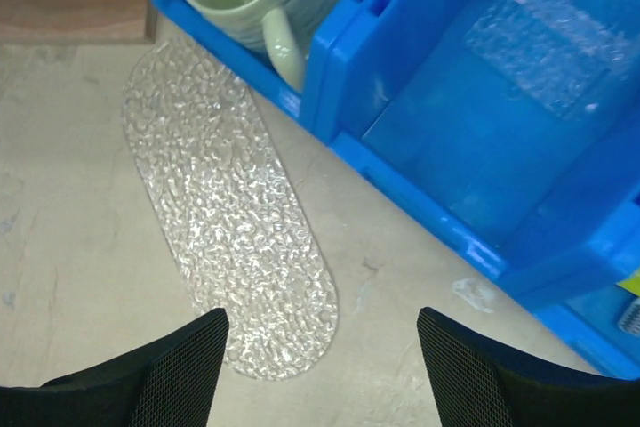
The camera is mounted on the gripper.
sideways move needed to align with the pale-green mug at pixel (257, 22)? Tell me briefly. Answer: Just about 3.7 centimeters to the left.
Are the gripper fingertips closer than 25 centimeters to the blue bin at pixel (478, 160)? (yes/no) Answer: Yes.
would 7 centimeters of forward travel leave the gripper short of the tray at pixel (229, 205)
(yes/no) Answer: Yes.
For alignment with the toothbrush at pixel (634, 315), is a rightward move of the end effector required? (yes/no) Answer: Yes.
